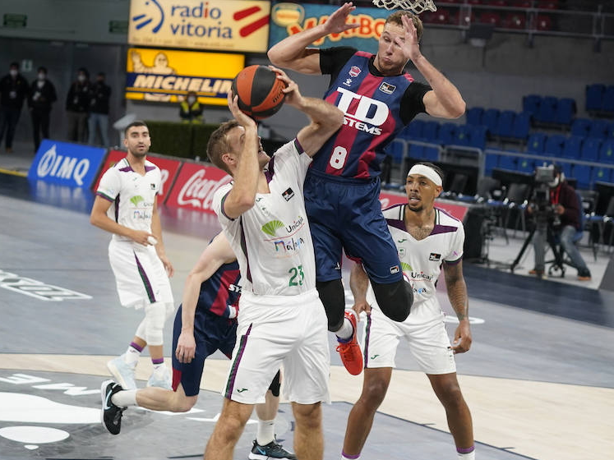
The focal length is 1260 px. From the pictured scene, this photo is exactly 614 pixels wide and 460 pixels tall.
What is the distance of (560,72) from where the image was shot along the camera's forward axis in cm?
2759

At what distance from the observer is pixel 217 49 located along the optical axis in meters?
30.2

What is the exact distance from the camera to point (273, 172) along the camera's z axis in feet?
21.3

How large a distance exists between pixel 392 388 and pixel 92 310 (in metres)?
4.02

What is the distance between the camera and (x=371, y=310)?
306 inches

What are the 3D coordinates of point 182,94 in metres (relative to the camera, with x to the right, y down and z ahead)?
(-3.04, -3.29, 30.69)

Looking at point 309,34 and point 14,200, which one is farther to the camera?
point 14,200

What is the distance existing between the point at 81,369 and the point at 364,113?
4635 millimetres

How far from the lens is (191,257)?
57.1 feet

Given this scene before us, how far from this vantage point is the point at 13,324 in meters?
12.4

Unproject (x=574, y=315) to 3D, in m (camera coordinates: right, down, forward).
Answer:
(3.33, 1.06, 15.56)

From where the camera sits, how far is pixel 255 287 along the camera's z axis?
642 cm

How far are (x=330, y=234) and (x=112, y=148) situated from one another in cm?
2204

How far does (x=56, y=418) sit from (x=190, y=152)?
19.4m

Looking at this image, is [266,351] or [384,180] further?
[384,180]

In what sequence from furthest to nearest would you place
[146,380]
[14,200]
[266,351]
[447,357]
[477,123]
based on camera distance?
[477,123], [14,200], [146,380], [447,357], [266,351]

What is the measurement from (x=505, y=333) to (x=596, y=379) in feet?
7.27

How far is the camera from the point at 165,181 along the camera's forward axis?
937 inches

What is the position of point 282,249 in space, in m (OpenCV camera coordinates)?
(-0.12, 0.10, 6.34)

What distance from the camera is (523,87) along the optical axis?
91.7 ft

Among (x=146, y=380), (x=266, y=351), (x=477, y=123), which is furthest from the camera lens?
(x=477, y=123)

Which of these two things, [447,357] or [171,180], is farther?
[171,180]

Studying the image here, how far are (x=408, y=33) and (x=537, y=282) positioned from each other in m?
11.7
